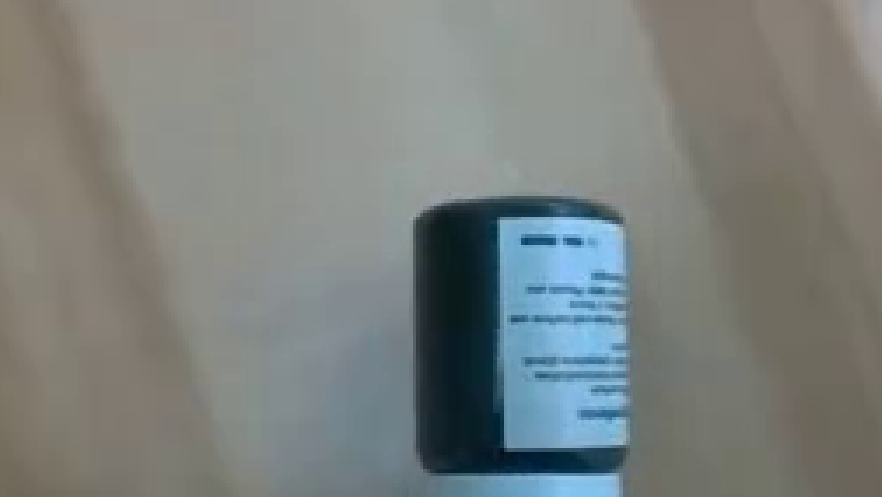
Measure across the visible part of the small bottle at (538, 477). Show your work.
Actual size ≈ 1.6 cm
Opposite edges: (428, 477), (621, 477)
Size in the image = 621 − 428 = 193 px
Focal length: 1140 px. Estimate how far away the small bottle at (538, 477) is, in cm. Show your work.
Distance = focal length × actual size / size in the image = 1140 × 1.6 / 193 = 9.5 cm
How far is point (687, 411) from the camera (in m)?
0.114
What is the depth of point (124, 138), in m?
0.123
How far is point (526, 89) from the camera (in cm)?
11.7
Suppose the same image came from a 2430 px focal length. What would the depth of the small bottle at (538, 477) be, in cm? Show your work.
Distance = focal length × actual size / size in the image = 2430 × 1.6 / 193 = 20.1 cm
